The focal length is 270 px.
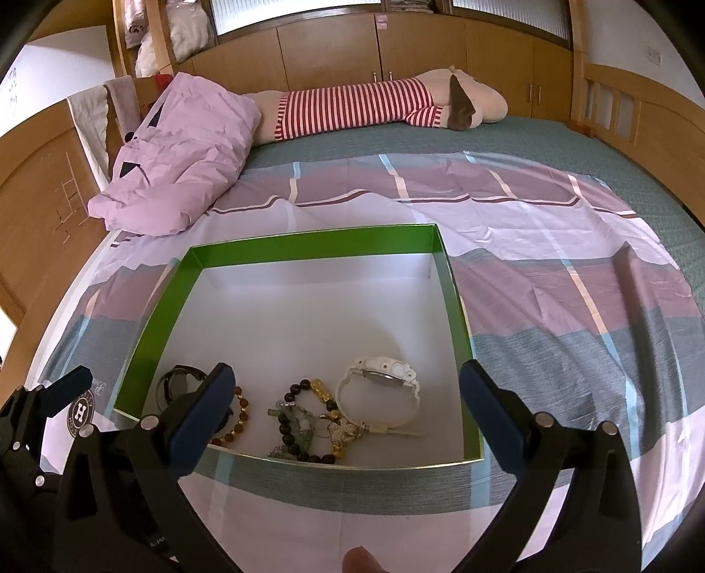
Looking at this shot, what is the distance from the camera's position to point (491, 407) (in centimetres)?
7.1

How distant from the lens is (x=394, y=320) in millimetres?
265

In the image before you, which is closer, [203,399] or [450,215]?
[203,399]

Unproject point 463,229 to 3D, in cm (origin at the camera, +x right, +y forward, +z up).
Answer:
(16.1, 35.1, 8.0)

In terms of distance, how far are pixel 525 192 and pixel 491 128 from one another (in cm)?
53.4

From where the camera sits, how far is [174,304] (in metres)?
0.25

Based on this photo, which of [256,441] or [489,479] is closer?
[489,479]

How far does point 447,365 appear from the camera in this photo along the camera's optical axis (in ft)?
0.73

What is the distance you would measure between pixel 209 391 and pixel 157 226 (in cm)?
51.0

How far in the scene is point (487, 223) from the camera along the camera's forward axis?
1.167 ft

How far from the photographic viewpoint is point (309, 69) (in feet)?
2.68

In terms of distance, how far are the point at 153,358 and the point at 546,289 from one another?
16.79 inches

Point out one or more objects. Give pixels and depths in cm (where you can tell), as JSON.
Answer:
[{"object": "brown bead bracelet", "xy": [241, 419]}, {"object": "white watch", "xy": [379, 388], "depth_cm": 21.4}, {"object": "shallow green box", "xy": [309, 245], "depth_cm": 27.2}, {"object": "dark watch", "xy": [176, 381], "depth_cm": 22.0}, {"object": "long striped plush pillow", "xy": [366, 108], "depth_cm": 74.8}, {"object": "crumpled pink quilt", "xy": [176, 154], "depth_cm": 46.1}]

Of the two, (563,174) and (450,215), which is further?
(563,174)

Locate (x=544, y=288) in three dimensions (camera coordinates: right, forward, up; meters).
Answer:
(0.225, 0.253, -0.002)

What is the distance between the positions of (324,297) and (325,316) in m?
0.03

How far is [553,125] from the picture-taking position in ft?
2.81

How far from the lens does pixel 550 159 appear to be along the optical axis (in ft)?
1.78
